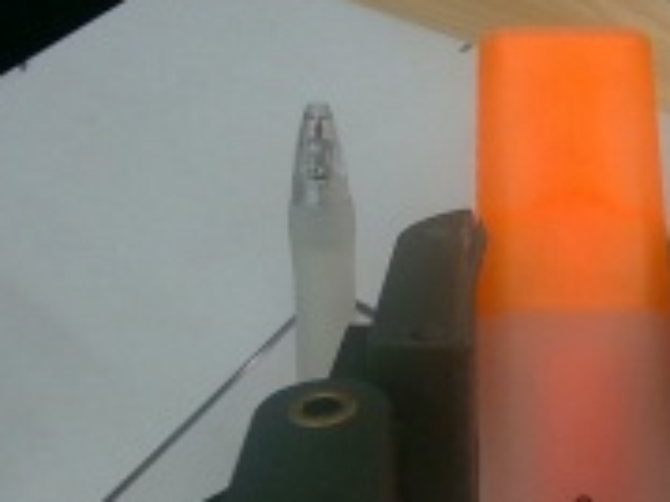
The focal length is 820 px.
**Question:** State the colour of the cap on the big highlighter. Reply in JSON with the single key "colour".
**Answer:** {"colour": "orange"}

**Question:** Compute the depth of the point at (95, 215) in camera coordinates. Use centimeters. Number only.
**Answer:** 36.9

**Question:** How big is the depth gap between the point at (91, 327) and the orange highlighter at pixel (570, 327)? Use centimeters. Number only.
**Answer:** 22.8

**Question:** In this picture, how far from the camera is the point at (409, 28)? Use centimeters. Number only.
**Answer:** 40.8

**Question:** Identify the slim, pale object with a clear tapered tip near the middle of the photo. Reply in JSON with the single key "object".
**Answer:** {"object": "pen"}

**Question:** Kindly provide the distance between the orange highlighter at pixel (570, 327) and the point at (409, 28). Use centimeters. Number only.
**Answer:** 33.6

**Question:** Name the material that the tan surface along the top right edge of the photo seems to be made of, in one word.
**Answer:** Wood

